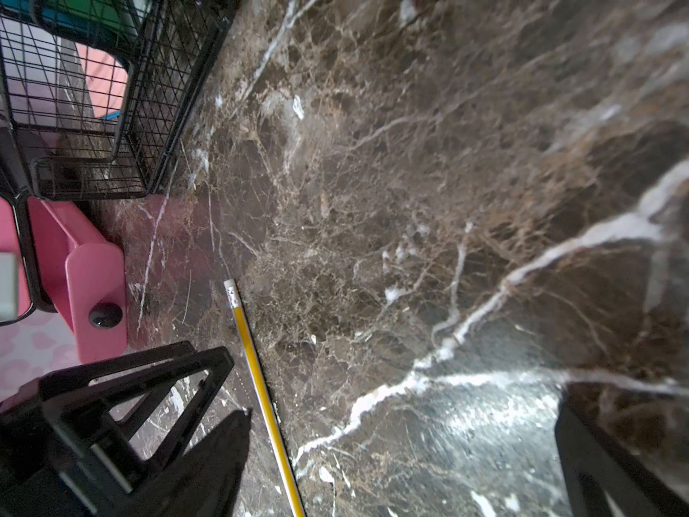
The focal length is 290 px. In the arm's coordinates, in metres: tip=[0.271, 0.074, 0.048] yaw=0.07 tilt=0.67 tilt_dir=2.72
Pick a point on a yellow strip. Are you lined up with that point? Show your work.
Yellow strip: pixel (288, 478)
Where the gripper would land if lowered vertically: (451, 374)
Offset right in the picture ≈ -0.121 m
Offset up in the picture ≈ -0.116 m
Picture right, in the arm's axes = (cos(yaw), sin(yaw)) = (cos(0.07), sin(0.07)) = (0.998, 0.070)
Picture up, in the arm's axes = (-sin(yaw), cos(yaw)) = (-0.070, 0.998)
Move = offset right × picture right + offset up × picture up = -0.121 × (0.998, 0.070) + (-0.116) × (-0.070, 0.998) = (-0.113, -0.124) m
New position = tip + move = (0.271, 0.074) + (-0.113, -0.124) = (0.158, -0.050) m
Distance to move = √((-0.113)² + (-0.124)²) = 0.168 m
Lined up (within 0.02 m)? 0.168 ≥ 0.02, so no
